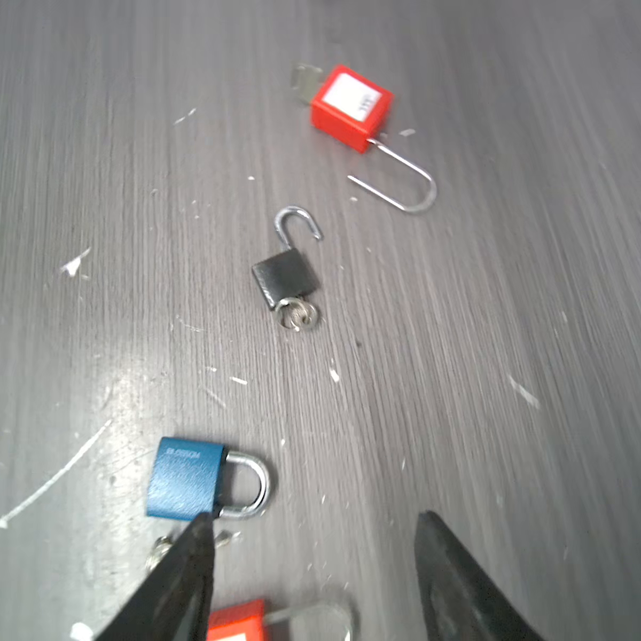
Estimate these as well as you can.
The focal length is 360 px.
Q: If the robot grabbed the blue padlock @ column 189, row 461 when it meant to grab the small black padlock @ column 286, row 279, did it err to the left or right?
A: left
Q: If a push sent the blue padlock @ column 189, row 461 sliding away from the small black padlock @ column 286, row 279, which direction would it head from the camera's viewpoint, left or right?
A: left
